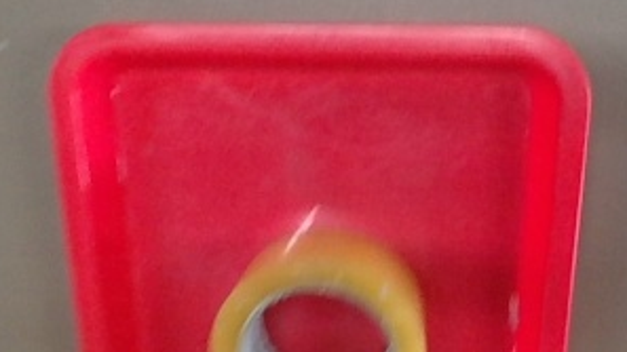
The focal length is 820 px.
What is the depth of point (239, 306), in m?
0.419
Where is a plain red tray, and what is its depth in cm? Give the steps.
Pixel: (433, 140)
Edge pixels: (78, 307), (566, 312)
Size in the image = sqrt((566 - 78)^2 + (312 - 307)^2) = 488 px
Real size ≈ 26.9 cm
Depth = focal length * real size / size in the image = 820 * 26.9 / 488 = 45.2 cm
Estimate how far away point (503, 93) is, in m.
0.419
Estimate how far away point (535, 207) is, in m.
0.435
